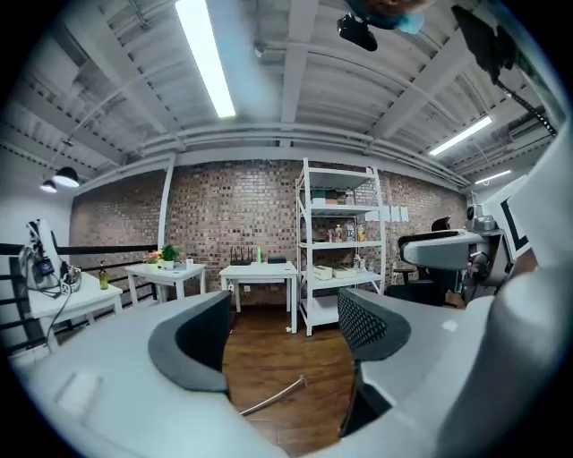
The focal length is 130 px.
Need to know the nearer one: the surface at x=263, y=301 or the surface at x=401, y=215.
surface at x=263, y=301

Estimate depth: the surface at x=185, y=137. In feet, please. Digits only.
5.7

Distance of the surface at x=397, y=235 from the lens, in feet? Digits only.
7.0

